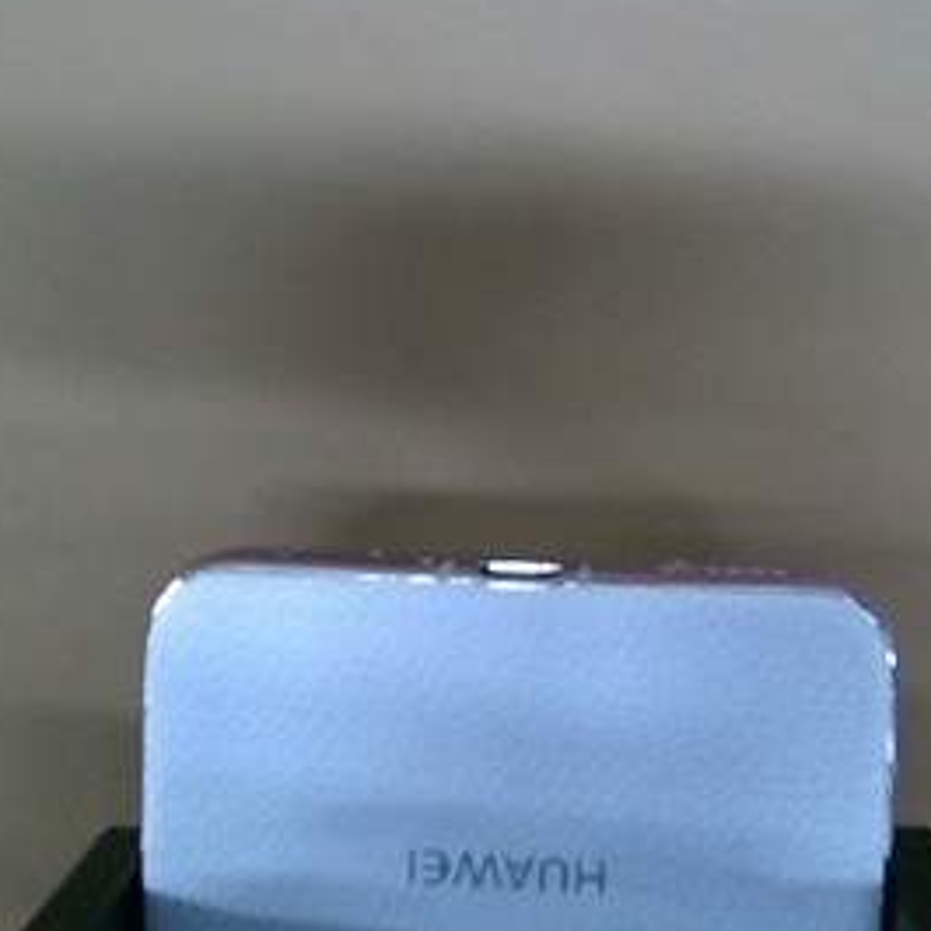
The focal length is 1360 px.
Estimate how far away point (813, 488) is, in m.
0.19
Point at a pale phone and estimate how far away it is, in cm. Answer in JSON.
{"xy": [516, 834], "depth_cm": 12.7}
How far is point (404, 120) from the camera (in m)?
0.18
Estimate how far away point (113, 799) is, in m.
0.20
